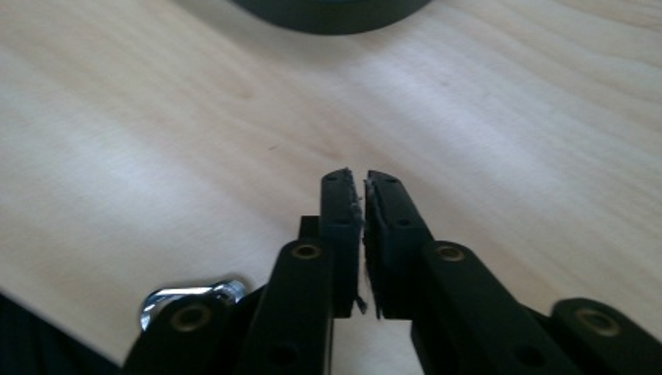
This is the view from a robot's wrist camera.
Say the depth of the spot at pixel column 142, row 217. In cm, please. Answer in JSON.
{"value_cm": 15.3}
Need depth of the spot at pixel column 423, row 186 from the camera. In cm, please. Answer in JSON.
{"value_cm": 15.7}
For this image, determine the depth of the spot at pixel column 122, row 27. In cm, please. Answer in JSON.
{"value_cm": 15.3}
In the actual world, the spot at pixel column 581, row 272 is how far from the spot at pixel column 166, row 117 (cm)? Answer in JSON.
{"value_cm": 20.7}
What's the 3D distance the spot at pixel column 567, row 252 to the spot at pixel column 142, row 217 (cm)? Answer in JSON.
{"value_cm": 19.8}
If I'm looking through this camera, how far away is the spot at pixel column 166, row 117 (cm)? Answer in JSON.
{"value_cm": 15.3}
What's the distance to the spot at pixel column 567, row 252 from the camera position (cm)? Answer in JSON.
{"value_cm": 16.0}
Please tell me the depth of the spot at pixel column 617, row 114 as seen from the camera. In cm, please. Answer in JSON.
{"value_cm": 16.0}
